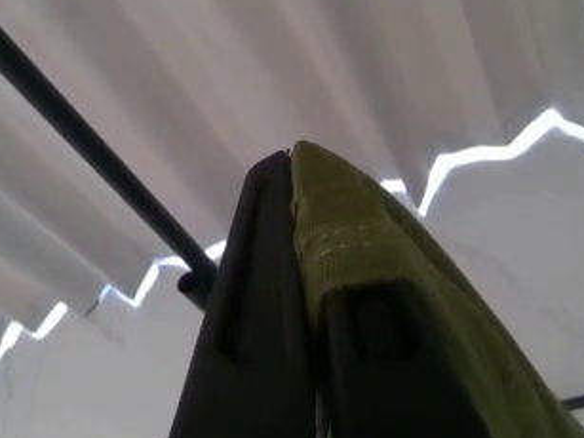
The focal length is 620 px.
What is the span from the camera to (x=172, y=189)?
141.2 centimetres

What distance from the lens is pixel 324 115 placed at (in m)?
1.325

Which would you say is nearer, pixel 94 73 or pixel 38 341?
pixel 94 73

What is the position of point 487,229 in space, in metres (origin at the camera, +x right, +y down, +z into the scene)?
(0.426, 0.020, 1.362)

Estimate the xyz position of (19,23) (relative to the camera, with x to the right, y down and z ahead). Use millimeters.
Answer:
(-488, -353, 1049)

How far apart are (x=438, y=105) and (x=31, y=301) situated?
1178 millimetres

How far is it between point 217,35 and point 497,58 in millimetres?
565

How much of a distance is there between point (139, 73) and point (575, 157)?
0.950 m

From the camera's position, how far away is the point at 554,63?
1.267 meters

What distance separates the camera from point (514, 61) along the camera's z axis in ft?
4.162

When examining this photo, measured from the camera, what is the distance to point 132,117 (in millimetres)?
1236

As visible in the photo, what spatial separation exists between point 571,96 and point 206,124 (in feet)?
2.549

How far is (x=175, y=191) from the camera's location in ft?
4.639

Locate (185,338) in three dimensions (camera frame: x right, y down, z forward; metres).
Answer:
(-0.263, 0.297, 1.539)

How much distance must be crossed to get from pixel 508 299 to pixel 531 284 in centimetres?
5.4

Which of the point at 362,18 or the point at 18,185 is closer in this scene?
the point at 362,18

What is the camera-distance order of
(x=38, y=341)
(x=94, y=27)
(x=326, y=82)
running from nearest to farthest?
(x=94, y=27) < (x=326, y=82) < (x=38, y=341)

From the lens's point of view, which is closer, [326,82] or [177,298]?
[326,82]

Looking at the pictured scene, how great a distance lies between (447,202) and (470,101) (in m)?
0.244

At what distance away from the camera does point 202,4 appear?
1091 mm

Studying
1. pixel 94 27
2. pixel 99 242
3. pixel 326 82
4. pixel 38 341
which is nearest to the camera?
pixel 94 27

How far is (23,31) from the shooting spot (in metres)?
1.057

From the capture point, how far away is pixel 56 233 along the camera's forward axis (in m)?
1.453
